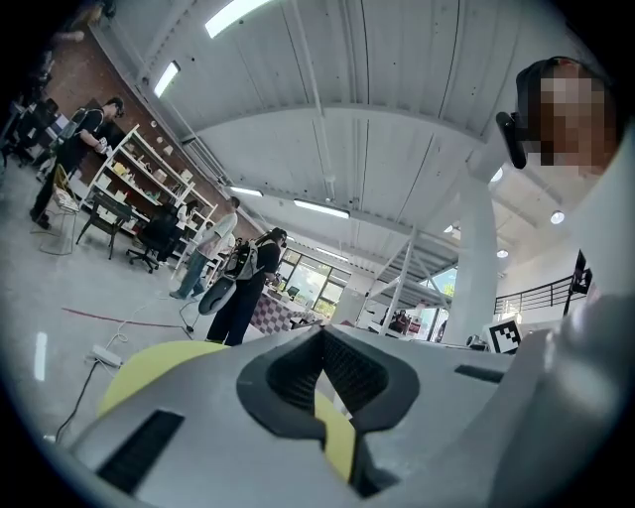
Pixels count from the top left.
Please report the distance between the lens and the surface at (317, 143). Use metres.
around 1.978 m
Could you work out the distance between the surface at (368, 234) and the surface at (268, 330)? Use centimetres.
around 318.4 cm
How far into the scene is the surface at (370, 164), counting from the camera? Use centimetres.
around 194.5 cm
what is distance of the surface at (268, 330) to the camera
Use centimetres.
around 163.3 cm
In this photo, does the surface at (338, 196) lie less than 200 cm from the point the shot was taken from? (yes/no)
no
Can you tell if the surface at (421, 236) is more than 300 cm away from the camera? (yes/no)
no
